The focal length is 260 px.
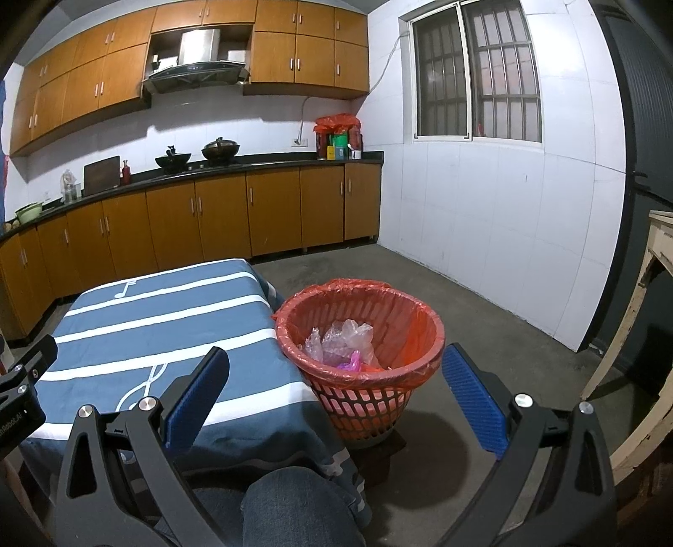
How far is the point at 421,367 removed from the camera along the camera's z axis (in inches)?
12.72

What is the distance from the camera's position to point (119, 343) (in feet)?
1.095

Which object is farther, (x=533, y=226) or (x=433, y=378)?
(x=533, y=226)

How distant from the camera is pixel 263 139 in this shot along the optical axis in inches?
83.07

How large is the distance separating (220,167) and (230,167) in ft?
0.281

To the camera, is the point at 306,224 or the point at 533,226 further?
the point at 306,224

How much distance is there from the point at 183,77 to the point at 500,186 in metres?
2.358

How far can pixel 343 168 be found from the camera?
1992 mm

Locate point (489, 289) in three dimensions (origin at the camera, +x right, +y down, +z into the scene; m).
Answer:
(0.958, 0.097, 1.423)

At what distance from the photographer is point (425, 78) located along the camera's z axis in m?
1.615

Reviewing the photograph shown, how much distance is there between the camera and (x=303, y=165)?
1.844 metres

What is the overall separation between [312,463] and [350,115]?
268.9 centimetres

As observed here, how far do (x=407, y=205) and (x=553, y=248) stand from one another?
3.909 ft

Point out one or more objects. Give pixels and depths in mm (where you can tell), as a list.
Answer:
- trash basket (361,332): 512 mm
- window (475,71)

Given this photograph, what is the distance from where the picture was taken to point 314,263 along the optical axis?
2.002 metres

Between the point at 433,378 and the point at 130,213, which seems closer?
the point at 433,378

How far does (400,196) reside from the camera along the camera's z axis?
2022mm

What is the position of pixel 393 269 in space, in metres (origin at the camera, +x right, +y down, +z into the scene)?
(0.422, -0.034, 1.900)
